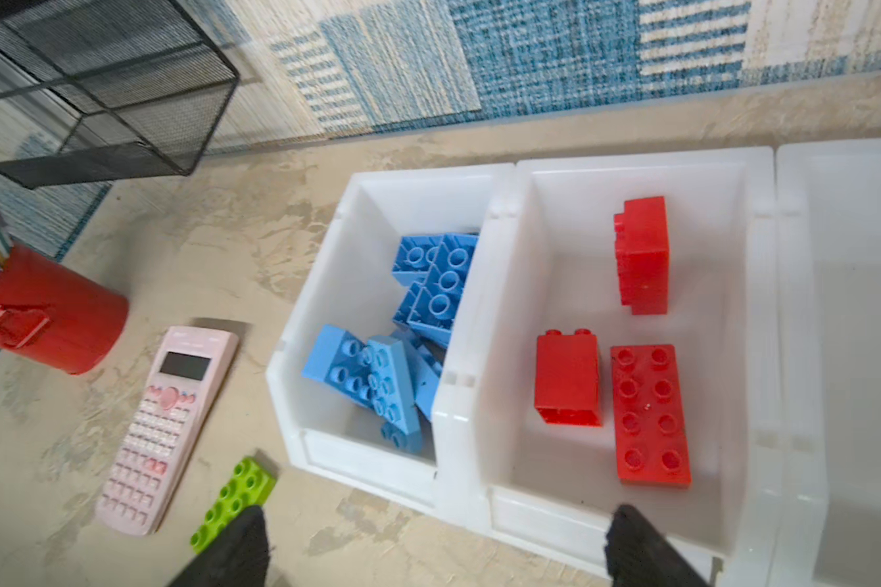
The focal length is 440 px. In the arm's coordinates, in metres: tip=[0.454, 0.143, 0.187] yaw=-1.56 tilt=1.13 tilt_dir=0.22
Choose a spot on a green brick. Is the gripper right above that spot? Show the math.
Green brick: at (250, 484)
Where the gripper would land: (566, 583)
Error right in the picture ≈ -0.204 m
Error up in the picture ≈ 0.059 m
Picture right, in the arm's axes = (cos(yaw), sin(yaw)) = (cos(-1.56), sin(-1.56)) = (0.011, -1.000)
Picture up, in the arm's axes = (-sin(yaw), cos(yaw)) = (1.000, 0.011)
Move = error right * picture right + error up * picture up = -0.204 * (0.011, -1.000) + 0.059 * (1.000, 0.011) = (0.057, 0.205) m
New position = tip + move = (0.454, 0.143) + (0.057, 0.205) = (0.511, 0.348) m
Distance to move = sqrt(0.057^2 + 0.205^2) = 0.213 m
Lined up (within 0.02 m)? 0.213 >= 0.02, so no
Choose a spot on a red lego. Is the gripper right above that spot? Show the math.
Red lego: at (640, 227)
Where the gripper would land: (566, 583)
Error right in the picture ≈ 0.071 m
Error up in the picture ≈ 0.135 m
Picture right, in the arm's axes = (cos(yaw), sin(yaw)) = (cos(-1.56), sin(-1.56)) = (0.011, -1.000)
Picture up, in the arm's axes = (-sin(yaw), cos(yaw)) = (1.000, 0.011)
Move = error right * picture right + error up * picture up = 0.071 * (0.011, -1.000) + 0.135 * (1.000, 0.011) = (0.136, -0.070) m
New position = tip + move = (0.454, 0.143) + (0.136, -0.070) = (0.590, 0.073) m
Distance to move = sqrt(0.136^2 + (-0.070)^2) = 0.153 m
Lined up (within 0.02 m)? 0.153 >= 0.02, so no
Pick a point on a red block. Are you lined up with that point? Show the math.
Red block: at (653, 459)
Where the gripper would land: (566, 583)
Error right in the picture ≈ 0.052 m
Error up in the picture ≈ 0.044 m
Picture right, in the arm's axes = (cos(yaw), sin(yaw)) = (cos(-1.56), sin(-1.56)) = (0.011, -1.000)
Picture up, in the arm's axes = (-sin(yaw), cos(yaw)) = (1.000, 0.011)
Move = error right * picture right + error up * picture up = 0.052 * (0.011, -1.000) + 0.044 * (1.000, 0.011) = (0.045, -0.052) m
New position = tip + move = (0.454, 0.143) + (0.045, -0.052) = (0.499, 0.091) m
Distance to move = sqrt(0.045^2 + (-0.052)^2) = 0.069 m
Lined up (within 0.02 m)? 0.069 >= 0.02, so no
